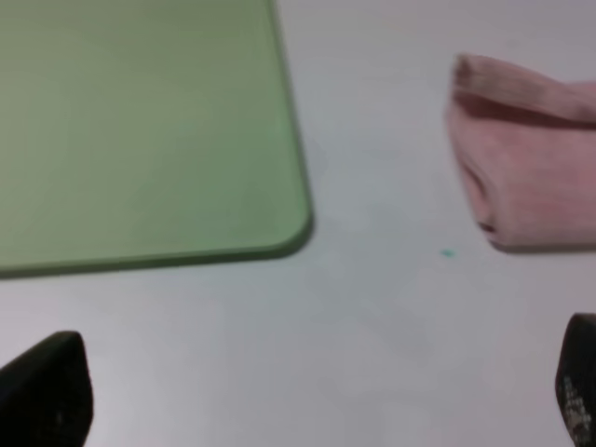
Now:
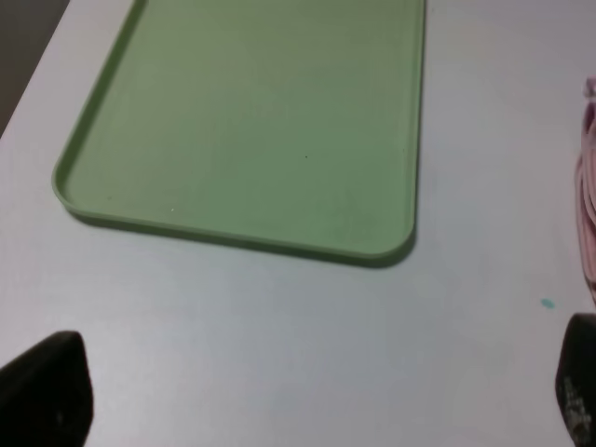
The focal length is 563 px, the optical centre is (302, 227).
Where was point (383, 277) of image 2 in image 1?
[289, 265]
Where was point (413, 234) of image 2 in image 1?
[310, 216]
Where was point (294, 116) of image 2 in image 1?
[167, 124]
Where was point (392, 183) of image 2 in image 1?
[279, 171]
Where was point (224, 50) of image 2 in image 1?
[78, 70]
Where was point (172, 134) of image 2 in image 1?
[40, 168]
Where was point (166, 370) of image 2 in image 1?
hidden
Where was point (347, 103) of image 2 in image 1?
[218, 100]
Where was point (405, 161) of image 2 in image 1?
[287, 147]
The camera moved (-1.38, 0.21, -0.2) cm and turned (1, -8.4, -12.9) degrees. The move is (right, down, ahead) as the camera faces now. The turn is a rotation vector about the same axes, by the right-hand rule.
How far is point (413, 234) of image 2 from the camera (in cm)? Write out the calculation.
Same point in image 1: (310, 216)
Lens distortion: small
Corrected for the turn = (310, 216) rotated by (-1, 8.4, 12.9) degrees = (394, 237)
Shift in x = 394 - 413 = -19 px
Pixels from centre = 394 - 302 = 92 px
Depth = (focal length · move right - pixels from centre · move ahead) / shift = (563 · (-1.38) - 92 · (-0.2)) / (-19) = (-776.94 - (-18.4)) / (-19) = -758.54 / (-19) = 39.9 cm
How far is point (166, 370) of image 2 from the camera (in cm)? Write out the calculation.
Same point in image 1: hidden, so can't triangulate
Depth ≈ 34.0 cm
